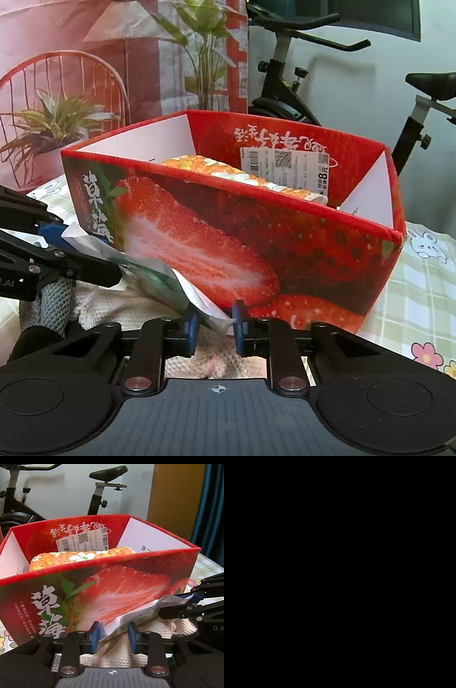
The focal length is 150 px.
> The spot at pixel [84, 596] is how far from the strawberry box at pixel [95, 586] (cm)?
1.7 centimeters
> Need the closer of the strawberry box at pixel [95, 586] and the spot at pixel [114, 472] to the camera.
A: the strawberry box at pixel [95, 586] B: the spot at pixel [114, 472]
A: the strawberry box at pixel [95, 586]
> Tell me if the spot at pixel [185, 613] is farther away than the spot at pixel [60, 497].
A: Yes B: No
B: No
> Is the spot at pixel [99, 663] out past 40 centimeters from the camera?
A: No B: Yes
A: No
> Is the camera more than 40 centimeters away from the spot at pixel [84, 596]?
A: No B: Yes
A: No
> At what distance from the camera does the spot at pixel [48, 611] appear?
A: 48.2 centimeters B: 15.5 centimeters C: 27.4 centimeters D: 84.9 centimeters
B: 15.5 centimeters
> How much distance separates the camera from the spot at pixel [60, 559]?
A: 18.4 centimeters B: 26.8 centimeters
B: 26.8 centimeters
